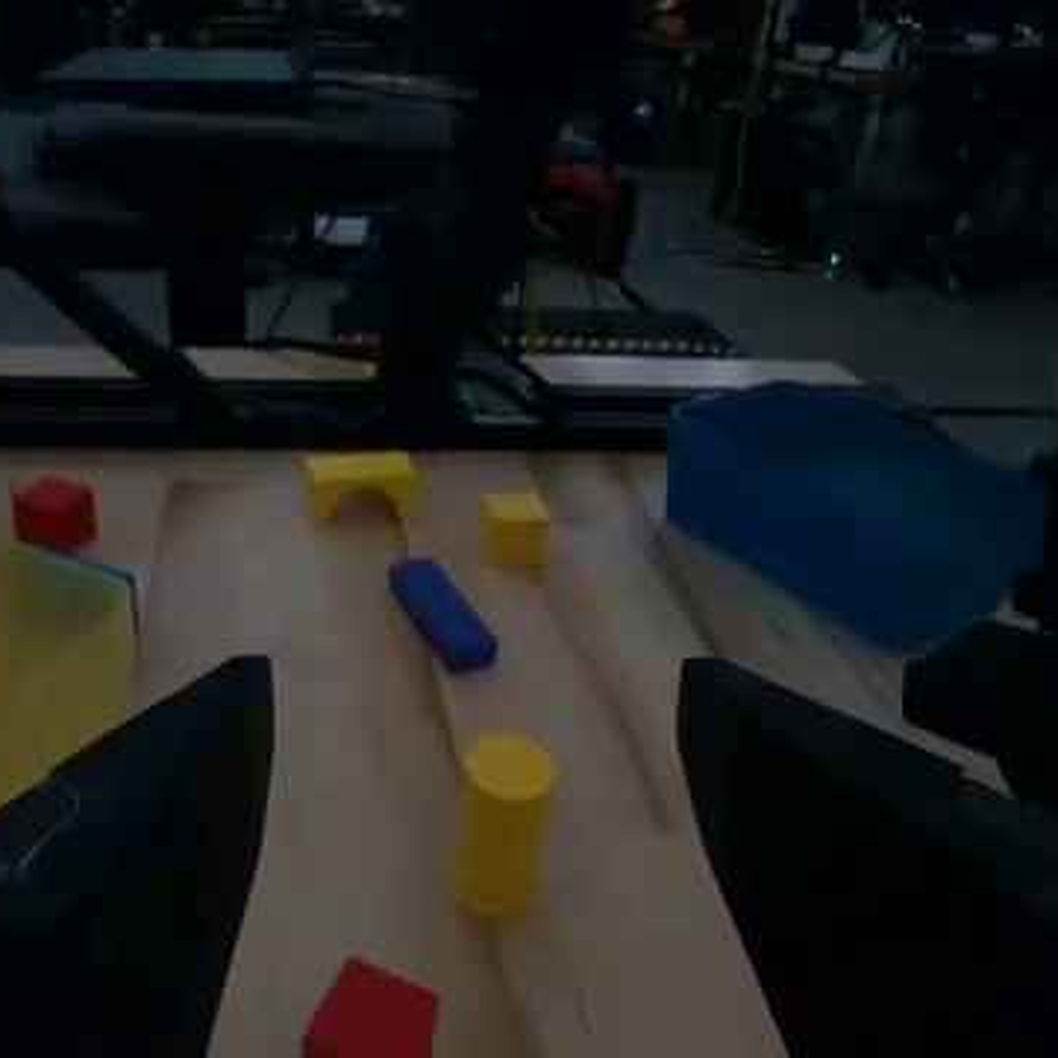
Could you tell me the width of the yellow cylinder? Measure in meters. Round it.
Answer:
0.03 m
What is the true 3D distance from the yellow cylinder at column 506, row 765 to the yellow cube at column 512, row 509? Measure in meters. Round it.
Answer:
0.23 m
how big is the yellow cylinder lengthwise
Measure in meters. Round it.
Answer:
0.06 m
